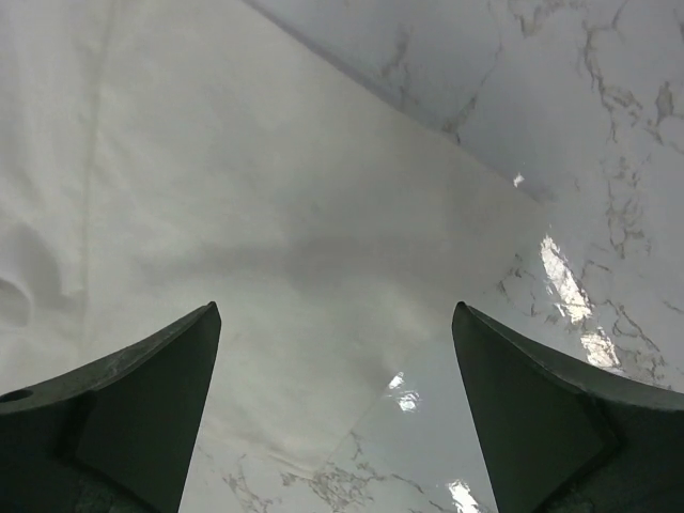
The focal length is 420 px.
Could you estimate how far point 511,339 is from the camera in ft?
0.350

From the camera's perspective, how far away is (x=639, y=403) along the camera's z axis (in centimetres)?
6.5

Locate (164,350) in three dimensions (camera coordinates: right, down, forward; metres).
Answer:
(-0.044, 0.023, 0.103)

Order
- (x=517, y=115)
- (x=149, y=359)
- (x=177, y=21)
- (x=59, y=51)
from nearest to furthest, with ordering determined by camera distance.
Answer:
(x=149, y=359) → (x=517, y=115) → (x=177, y=21) → (x=59, y=51)

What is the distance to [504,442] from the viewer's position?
0.104 metres

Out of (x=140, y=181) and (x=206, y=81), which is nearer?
(x=206, y=81)

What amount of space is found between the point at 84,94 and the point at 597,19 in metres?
0.222

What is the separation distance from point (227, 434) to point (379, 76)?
197 mm

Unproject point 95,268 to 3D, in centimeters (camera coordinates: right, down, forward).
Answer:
(-13.4, 0.6, 22.8)

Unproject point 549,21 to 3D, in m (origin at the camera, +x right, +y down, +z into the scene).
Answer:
(0.073, -0.082, 0.143)

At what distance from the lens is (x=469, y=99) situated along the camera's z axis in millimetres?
156

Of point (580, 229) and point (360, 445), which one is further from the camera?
point (360, 445)

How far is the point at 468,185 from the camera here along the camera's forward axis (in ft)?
0.536

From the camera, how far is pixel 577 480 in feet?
0.238

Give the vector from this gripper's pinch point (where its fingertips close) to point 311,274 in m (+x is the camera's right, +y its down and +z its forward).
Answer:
(-0.011, -0.013, 0.043)

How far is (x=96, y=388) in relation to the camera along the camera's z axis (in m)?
0.078

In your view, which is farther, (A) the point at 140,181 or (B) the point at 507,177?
(A) the point at 140,181

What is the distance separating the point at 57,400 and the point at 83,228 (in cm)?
18.4

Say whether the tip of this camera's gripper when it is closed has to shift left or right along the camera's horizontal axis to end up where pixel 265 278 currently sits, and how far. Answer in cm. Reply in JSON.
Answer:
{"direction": "left", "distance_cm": 3.3}

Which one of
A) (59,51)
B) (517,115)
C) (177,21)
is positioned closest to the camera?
(517,115)

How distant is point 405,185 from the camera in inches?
6.70

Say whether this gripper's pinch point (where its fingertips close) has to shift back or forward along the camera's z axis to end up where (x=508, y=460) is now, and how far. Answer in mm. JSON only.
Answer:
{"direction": "back", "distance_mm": 46}

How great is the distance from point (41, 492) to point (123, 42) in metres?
0.194

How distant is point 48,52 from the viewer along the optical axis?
20.4cm

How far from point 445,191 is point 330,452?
0.465ft

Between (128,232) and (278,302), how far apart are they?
8.9 centimetres

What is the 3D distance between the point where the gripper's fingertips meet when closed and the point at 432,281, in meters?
0.050
